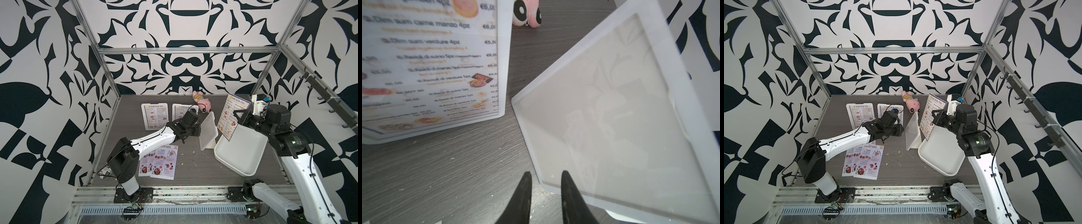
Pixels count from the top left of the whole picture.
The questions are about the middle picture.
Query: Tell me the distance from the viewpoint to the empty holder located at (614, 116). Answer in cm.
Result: 11.9
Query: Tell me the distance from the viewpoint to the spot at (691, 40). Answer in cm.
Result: 37.9
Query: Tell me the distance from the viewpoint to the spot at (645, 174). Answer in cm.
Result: 11.0
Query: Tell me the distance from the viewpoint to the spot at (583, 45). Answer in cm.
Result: 12.4
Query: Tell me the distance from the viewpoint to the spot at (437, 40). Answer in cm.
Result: 8.8
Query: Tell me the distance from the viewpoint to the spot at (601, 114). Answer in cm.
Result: 12.8
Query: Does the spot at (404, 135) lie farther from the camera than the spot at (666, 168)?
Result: Yes.
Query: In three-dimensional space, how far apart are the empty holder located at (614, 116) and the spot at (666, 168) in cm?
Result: 5.2
